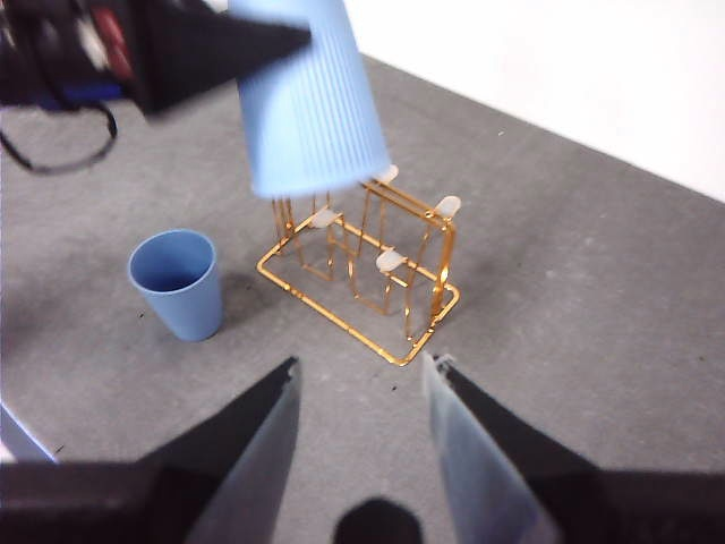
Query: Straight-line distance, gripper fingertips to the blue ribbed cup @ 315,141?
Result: 16.9 cm
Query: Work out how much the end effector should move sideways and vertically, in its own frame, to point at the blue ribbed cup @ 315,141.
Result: left: 2.9 cm, then up: 4.0 cm
